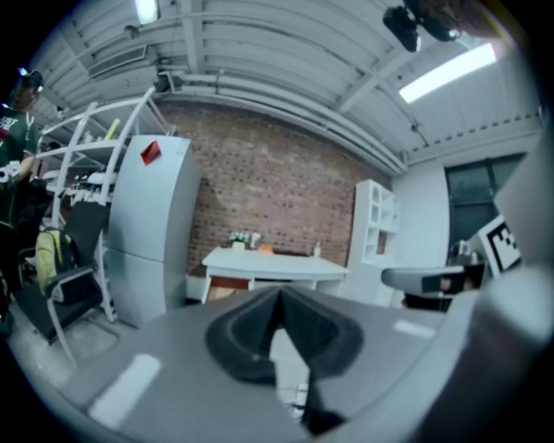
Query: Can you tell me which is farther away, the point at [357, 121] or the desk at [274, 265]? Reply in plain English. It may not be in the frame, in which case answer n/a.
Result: Probably the point at [357, 121].
